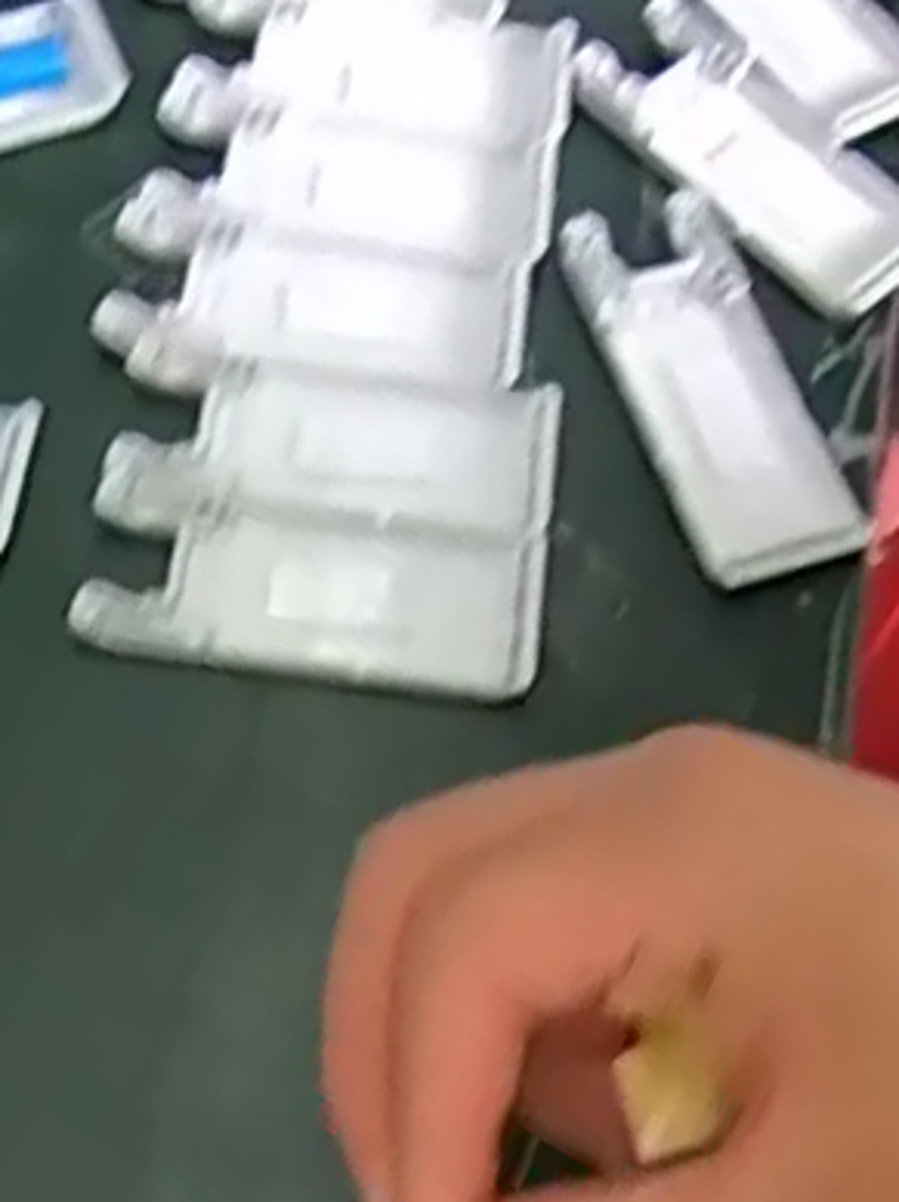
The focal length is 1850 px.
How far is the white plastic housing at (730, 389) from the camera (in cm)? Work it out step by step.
Endpoints: (593, 211), (771, 580)
Real size ≈ 10.0 cm
Apparent size = √((771 − 593)² + (580 − 211)²) = 410 px
Distance from the camera = focal length × real size ÷ apparent size = 1850 × 10.0 ÷ 410 = 45.1 cm
